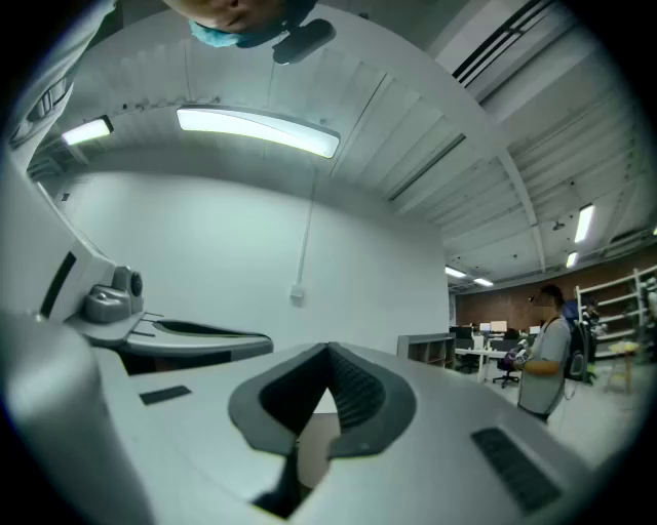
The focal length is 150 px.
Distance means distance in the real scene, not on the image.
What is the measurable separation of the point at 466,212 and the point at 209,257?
2995mm

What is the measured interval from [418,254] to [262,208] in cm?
178.0

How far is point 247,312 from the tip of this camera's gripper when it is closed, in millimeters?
1098

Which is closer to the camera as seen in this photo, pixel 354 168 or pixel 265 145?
pixel 265 145

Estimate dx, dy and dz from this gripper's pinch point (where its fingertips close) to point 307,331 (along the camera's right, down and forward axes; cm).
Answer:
(-16.5, 46.0, 100.0)

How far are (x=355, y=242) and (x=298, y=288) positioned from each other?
2.294ft

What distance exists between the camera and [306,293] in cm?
117.8

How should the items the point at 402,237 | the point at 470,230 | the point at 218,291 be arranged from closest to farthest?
the point at 218,291
the point at 402,237
the point at 470,230

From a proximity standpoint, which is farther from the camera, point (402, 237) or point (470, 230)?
point (470, 230)

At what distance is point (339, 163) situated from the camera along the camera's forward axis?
139.8cm

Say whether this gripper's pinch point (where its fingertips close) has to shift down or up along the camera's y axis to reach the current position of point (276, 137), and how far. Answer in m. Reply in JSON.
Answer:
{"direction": "up", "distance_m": 0.887}

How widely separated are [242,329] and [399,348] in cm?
137.0

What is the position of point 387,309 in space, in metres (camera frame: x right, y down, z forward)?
(0.548, 0.436, 1.407)

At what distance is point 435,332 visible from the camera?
1.580m

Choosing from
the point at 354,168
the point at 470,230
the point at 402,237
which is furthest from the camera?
the point at 470,230

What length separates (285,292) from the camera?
112.5 cm

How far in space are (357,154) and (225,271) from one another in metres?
1.527

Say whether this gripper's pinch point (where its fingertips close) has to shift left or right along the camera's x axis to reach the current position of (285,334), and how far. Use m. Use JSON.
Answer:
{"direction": "left", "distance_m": 0.316}

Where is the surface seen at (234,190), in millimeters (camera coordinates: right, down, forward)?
(-840, -647, 1162)

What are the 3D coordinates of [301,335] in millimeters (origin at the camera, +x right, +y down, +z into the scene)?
(-216, 537, 1083)

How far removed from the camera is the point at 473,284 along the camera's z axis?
11.978ft

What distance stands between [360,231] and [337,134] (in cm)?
89.3

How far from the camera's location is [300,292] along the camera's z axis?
1.124 meters

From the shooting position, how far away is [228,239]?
1061 millimetres

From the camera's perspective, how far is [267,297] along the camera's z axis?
3.507 feet

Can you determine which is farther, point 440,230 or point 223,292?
point 440,230

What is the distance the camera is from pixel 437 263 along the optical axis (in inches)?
74.11
